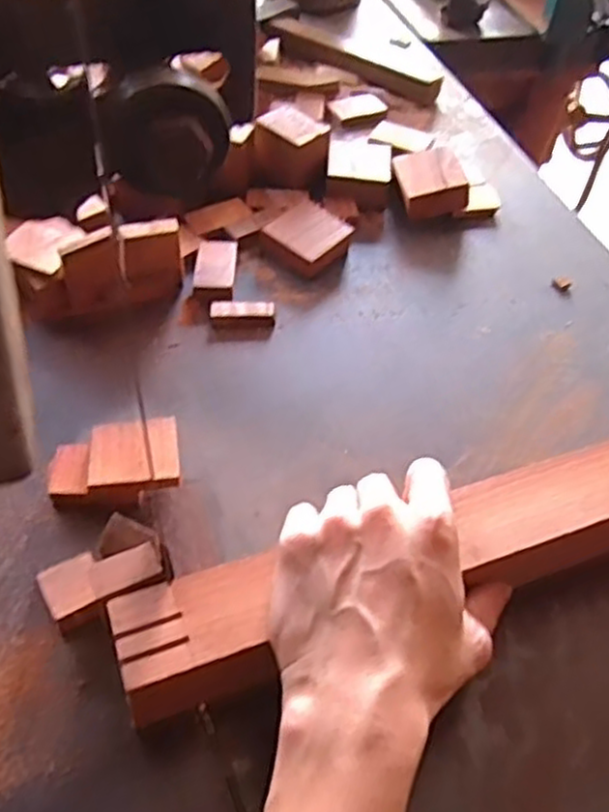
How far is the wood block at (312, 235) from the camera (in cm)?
60.4
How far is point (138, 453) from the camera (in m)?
0.431
